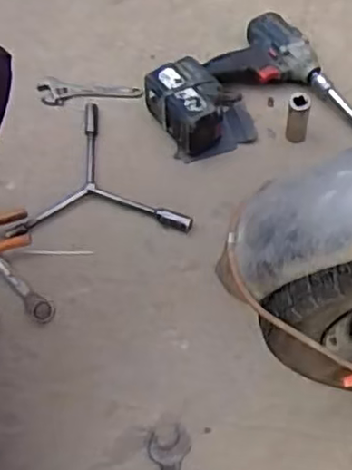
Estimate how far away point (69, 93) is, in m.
0.880
